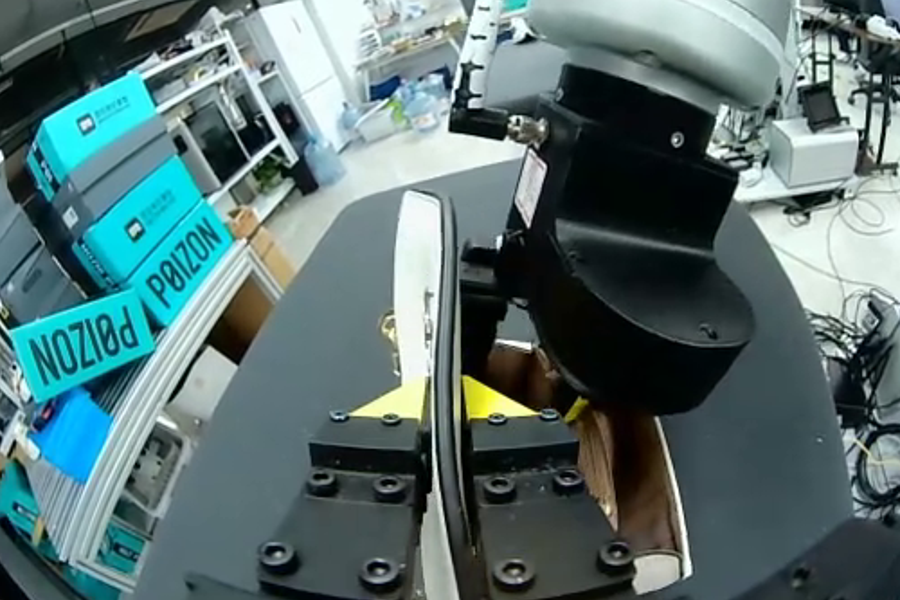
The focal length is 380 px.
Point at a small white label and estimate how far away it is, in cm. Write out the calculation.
Pixel: (535, 170)
Edges: (522, 215), (538, 156)
Size in pixels = √((538 − 522)² + (215 − 156)²) = 61 px
Physical size ≈ 2.4 cm
Distance from the camera = focal length × physical size / size in pixels = 380 × 2.4 / 61 = 15.0 cm
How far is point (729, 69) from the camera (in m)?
0.079
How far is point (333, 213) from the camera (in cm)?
300.6
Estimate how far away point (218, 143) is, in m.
2.763
